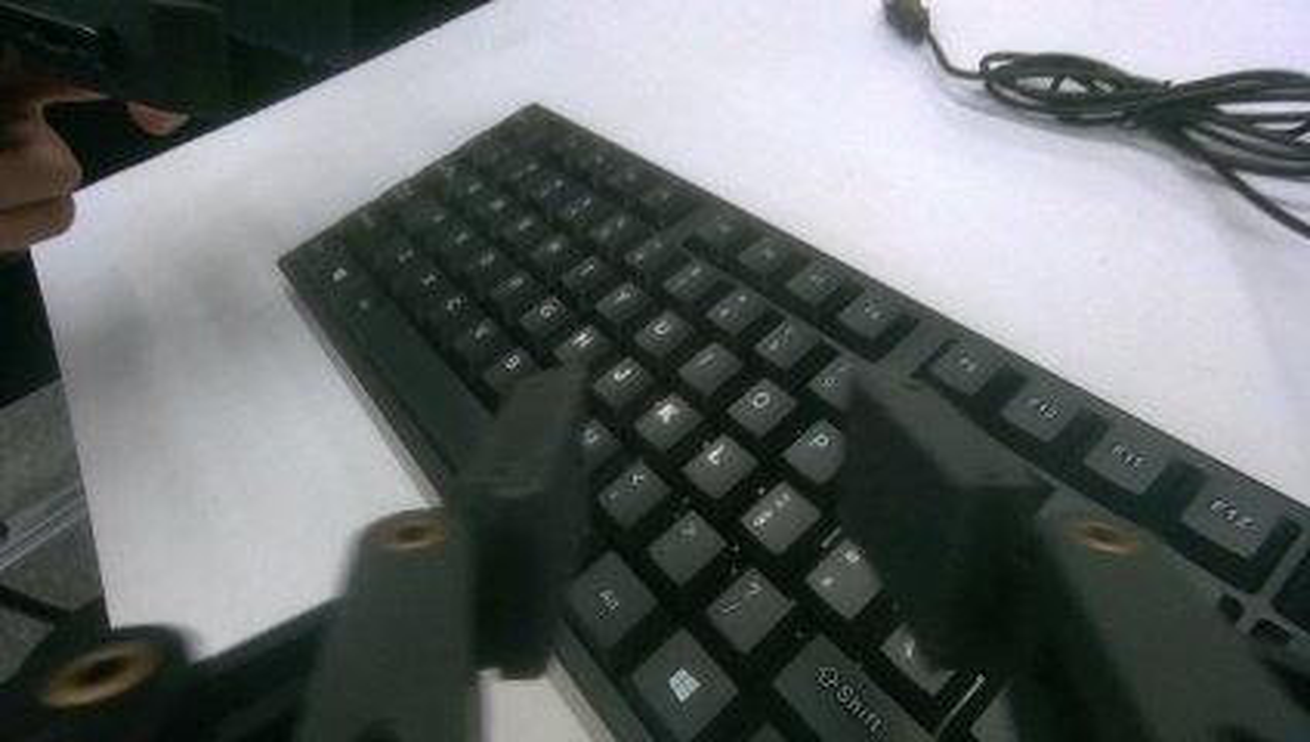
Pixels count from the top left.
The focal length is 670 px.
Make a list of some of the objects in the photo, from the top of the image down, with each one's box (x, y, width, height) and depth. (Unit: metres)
1. coiled black cable: [884, 0, 426, 238], 0.215 m
2. black keyboard: [281, 105, 1029, 637], 0.141 m

